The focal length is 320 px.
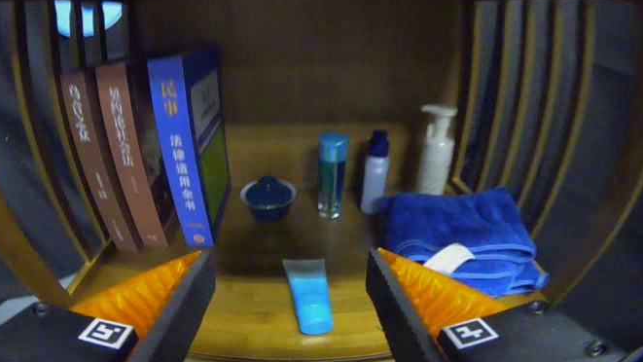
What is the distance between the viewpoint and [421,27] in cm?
41.7

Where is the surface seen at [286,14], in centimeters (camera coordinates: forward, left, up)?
(39.0, 4.6, 26.8)

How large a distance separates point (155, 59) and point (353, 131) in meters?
0.32

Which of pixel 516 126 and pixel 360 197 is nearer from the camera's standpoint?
pixel 516 126

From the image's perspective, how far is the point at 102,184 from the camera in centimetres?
30.2

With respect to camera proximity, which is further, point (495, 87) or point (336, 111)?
point (336, 111)

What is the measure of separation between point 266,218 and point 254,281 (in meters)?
0.12

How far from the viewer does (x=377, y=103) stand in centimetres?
47.7

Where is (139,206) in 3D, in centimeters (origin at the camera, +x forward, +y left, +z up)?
(34.4, 21.9, -4.4)

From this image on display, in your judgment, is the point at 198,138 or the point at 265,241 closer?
the point at 198,138

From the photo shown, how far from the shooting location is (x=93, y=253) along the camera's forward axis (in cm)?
31.7

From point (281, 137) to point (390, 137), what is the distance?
177 mm

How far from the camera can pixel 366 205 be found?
0.47m

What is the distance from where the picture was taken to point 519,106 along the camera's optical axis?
333mm

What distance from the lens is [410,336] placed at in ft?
0.29

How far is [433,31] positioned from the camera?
1.382ft

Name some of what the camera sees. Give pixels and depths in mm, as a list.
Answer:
- folded blue towel (460,236): 319 mm

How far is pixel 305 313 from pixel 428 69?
1.393 feet
